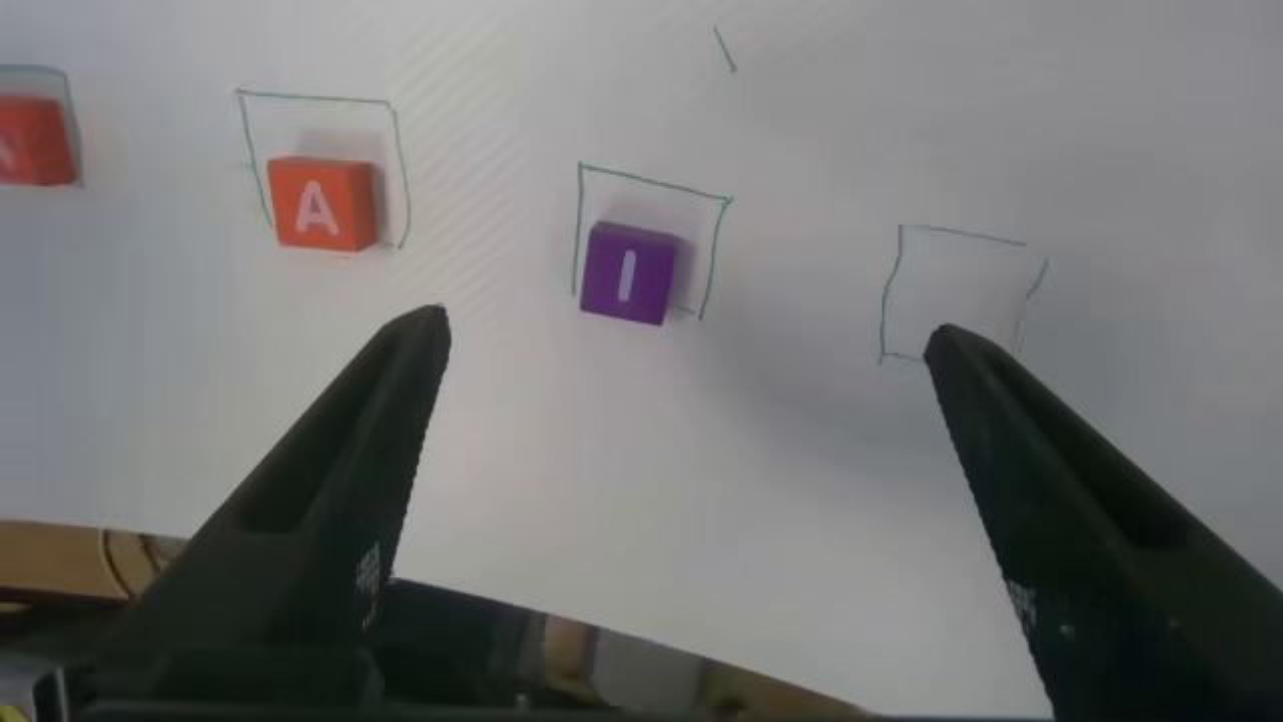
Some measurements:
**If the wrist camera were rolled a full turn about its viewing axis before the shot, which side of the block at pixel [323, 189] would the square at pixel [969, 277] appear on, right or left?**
Right.

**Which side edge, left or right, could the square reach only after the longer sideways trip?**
Left.

